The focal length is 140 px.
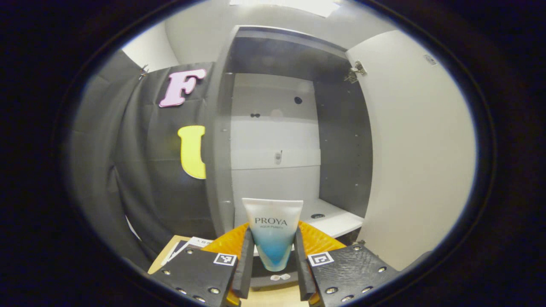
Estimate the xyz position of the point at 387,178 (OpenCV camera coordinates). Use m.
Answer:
(0.288, 0.066, 0.247)

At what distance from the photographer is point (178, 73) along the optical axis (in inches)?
25.20

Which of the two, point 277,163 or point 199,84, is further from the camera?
point 199,84

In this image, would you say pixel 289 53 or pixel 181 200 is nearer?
pixel 289 53

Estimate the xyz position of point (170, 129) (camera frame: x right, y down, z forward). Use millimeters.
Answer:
(-583, -171, 611)

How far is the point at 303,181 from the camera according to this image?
55.0cm

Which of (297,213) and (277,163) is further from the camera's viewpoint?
(277,163)

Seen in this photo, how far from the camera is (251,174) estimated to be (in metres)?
0.495

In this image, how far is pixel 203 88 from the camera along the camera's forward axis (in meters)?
0.699

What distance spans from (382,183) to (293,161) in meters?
0.348

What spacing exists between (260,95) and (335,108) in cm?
31.5

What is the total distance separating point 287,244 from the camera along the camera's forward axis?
105 millimetres

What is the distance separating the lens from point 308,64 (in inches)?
15.59

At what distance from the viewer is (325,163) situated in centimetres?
54.0

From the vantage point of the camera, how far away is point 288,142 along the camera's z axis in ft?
1.765

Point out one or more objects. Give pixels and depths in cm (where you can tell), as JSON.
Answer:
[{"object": "tall grey cabinet", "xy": [219, 170]}, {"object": "white shelf", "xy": [337, 219], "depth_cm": 35.2}]

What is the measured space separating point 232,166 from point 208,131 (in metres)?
0.323

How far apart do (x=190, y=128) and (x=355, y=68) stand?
2.665ft
